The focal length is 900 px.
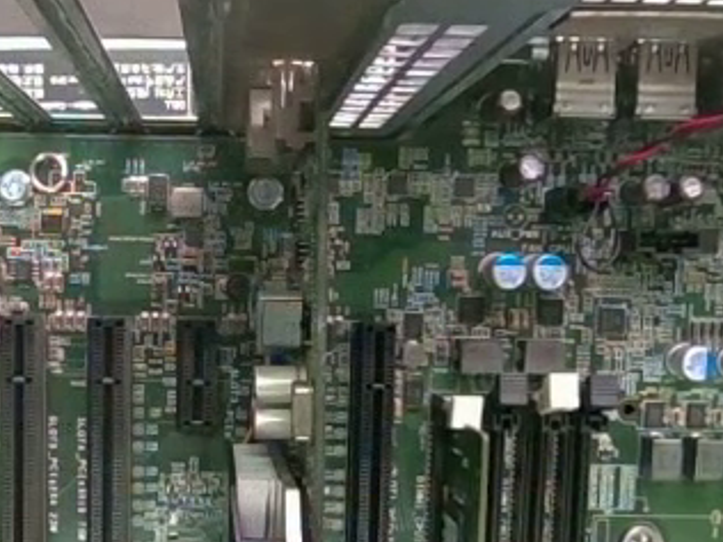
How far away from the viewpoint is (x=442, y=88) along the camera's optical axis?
0.536ft

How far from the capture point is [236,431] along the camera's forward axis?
211 millimetres

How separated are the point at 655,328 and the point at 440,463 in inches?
2.38

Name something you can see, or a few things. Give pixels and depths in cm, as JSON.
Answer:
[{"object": "motherboard", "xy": [163, 444], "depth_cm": 20.8}]

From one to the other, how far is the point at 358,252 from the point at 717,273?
0.09 m

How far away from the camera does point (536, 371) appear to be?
217 millimetres

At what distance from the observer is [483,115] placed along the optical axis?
219mm

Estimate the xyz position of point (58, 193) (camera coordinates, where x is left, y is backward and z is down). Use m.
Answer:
(0.071, -0.205, -0.018)

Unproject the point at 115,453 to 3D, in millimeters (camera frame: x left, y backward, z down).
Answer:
(58, -205, 43)

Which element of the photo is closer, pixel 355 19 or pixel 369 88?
pixel 355 19

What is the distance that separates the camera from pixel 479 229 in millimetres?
220

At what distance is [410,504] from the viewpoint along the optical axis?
0.22 m

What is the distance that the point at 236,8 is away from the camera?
0.12m

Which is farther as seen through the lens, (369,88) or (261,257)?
(261,257)

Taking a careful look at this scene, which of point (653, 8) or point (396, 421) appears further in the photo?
point (396, 421)

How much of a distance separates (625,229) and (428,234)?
0.151 ft

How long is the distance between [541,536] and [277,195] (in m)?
0.10

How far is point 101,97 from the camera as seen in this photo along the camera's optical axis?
0.573 ft
